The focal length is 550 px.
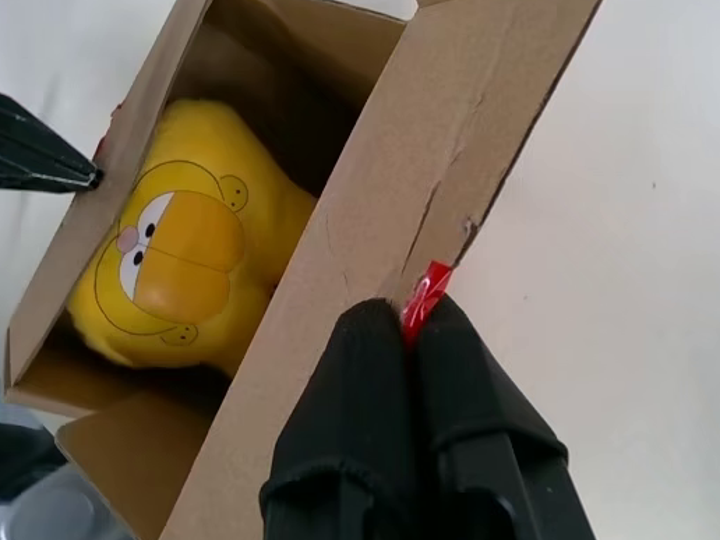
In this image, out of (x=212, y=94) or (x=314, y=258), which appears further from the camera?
(x=212, y=94)

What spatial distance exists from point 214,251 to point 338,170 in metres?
0.059

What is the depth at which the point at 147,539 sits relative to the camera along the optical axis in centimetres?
12.8

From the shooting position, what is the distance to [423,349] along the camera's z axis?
7.3 centimetres

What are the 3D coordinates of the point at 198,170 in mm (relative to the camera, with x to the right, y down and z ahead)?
(-48, -30, 164)

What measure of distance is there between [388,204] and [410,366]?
0.044 meters

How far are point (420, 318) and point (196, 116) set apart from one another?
12.0 cm

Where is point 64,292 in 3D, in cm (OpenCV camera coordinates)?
(-8.8, 0.7, 16.4)

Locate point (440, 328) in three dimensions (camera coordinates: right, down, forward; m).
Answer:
(0.011, 0.008, 0.076)

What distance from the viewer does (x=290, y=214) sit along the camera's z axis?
18.0cm

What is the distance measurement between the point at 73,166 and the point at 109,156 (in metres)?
0.013

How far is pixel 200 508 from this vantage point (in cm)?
11.9

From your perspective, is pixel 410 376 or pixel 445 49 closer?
pixel 410 376

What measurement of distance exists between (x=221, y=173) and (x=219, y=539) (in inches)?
4.00

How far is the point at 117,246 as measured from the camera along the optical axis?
16.2cm

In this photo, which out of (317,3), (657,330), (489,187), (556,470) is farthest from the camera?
(657,330)

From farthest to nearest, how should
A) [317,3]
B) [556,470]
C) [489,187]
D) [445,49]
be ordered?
[317,3] > [445,49] > [489,187] > [556,470]

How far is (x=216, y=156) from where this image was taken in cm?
16.6

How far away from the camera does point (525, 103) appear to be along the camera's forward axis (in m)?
0.087

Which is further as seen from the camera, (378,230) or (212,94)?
(212,94)

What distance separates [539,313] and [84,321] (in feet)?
0.530

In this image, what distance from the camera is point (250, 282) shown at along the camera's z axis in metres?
0.176

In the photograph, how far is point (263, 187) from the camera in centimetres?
17.5
